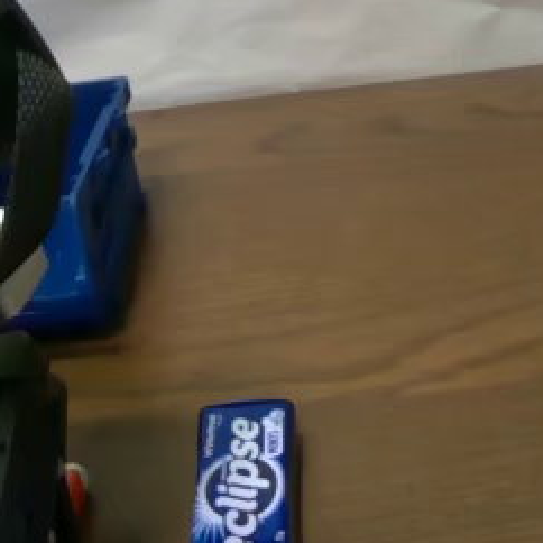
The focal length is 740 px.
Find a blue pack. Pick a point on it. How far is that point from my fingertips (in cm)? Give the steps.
Where the fingertips would meet: pixel (319, 399), depth ≈ 9.9 cm
Blue pack: pixel (247, 461), depth ≈ 27.2 cm
Ahead = object depth - fingertip depth = 27.2 - 9.9 = 17.3 cm
Right of the fingertips ≈ -2.6 cm
Down from the fingertips ≈ 7.6 cm
Distance = √(ahead² + right² + down²) = √(17.3² + (-2.6)² + 7.6²) = 19.1 cm
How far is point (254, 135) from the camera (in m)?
0.56
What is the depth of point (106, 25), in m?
0.58
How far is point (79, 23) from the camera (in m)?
0.58
